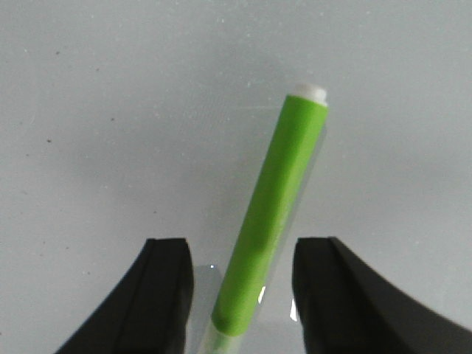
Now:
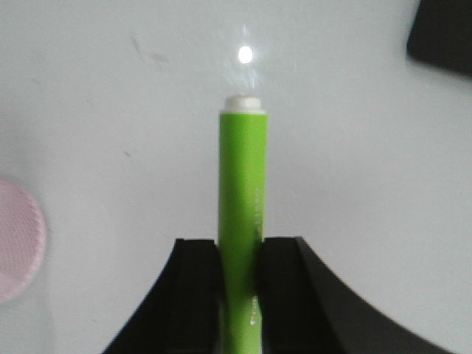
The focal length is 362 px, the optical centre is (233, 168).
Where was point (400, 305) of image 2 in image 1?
[407, 145]
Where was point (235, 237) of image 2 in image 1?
moved
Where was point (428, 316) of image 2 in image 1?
[447, 159]
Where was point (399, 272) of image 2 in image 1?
[412, 97]
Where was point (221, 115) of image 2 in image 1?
moved
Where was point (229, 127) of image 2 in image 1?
moved
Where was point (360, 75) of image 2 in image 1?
out of view
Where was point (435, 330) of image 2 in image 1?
[454, 177]
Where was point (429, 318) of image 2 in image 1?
[448, 162]
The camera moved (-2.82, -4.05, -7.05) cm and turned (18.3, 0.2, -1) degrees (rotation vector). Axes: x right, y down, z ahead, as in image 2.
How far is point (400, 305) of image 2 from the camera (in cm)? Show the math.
In image 1: (407, 145)
Lens distortion: small
Corrected for the turn = (407, 145) rotated by (-18.3, -0.2, 1) degrees = (410, 266)
Shift in y = 266 - 305 = -39 px
Pixels from centre = 266 - 168 = 98 px
Depth = (focal length × move down - pixels from centre × move ahead) / shift = (362 × (-4.05) - 98 × (-7.05)) / (-39) = (-1466.1 - (-690.9)) / (-39) = -775.2 / (-39) = 19.9 cm
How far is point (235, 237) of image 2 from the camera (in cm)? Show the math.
In image 1: it moved, so can't triangulate
Estimated depth ≈ 10.5 cm
